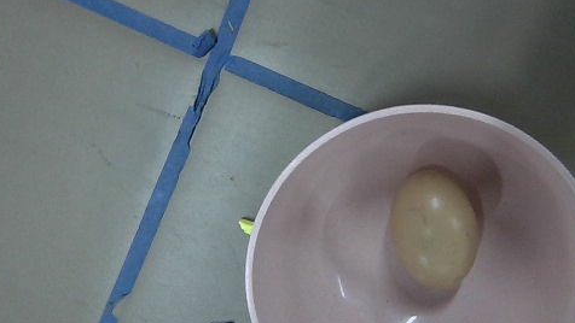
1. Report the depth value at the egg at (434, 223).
25.9 cm.
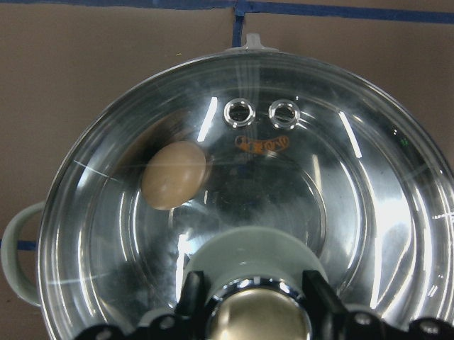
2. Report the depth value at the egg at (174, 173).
24.6 cm.
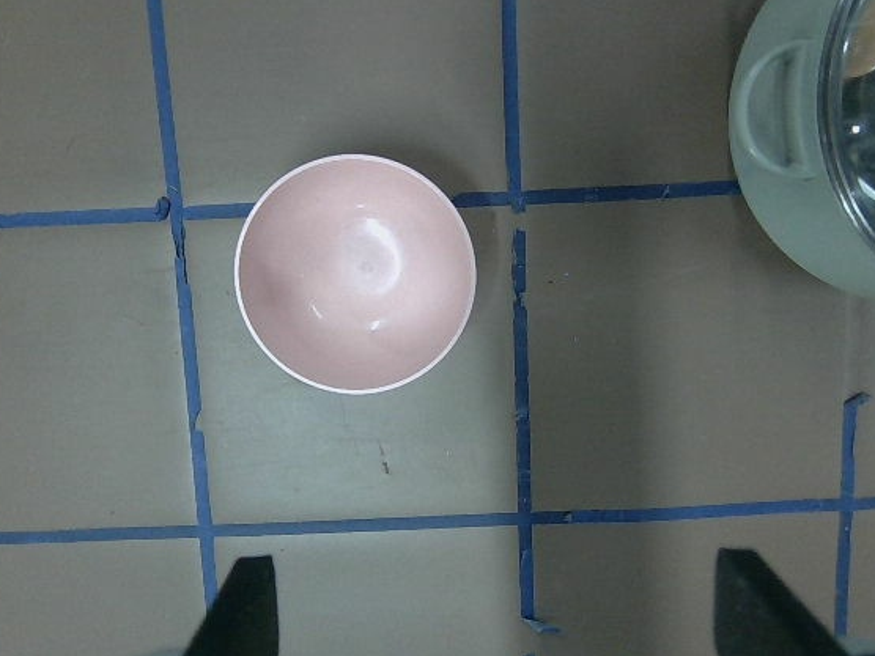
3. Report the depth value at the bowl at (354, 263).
51.0 cm.
